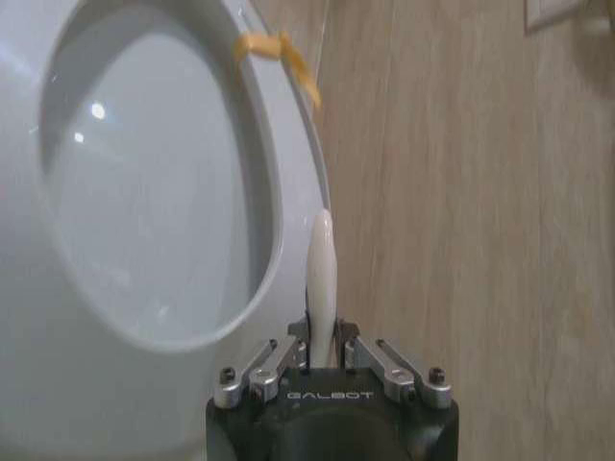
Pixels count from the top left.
Q: Estimate how far from the lens the spot at pixel (59, 303) is. Tell me briefly.
A: Roughly 17 centimetres.
Q: Looking at this photo, what's the depth of the spot at pixel (276, 373)? Tell me briefly.
A: About 14 centimetres from the camera.
Q: distance camera the spot at pixel (370, 281)
Tell me briefly.
A: Maybe 67 centimetres.
Q: Depth-wise, which is further back, the spot at pixel (86, 256) or the spot at pixel (359, 32)? Answer in a sentence.
A: The spot at pixel (359, 32) is further away.
Q: Compare the depth of the spot at pixel (143, 63) and the spot at pixel (455, 29); which is closer to the camera? Answer in a sentence.
A: The nearer one is the spot at pixel (143, 63).
Q: Between the spot at pixel (86, 256) and the spot at pixel (276, 373), what's the distance? Tell me briefly.
A: 19 centimetres
Q: how far is the spot at pixel (370, 281) from the spot at pixel (143, 63) in real life
Tell me briefly.
A: Best guess: 51 centimetres.
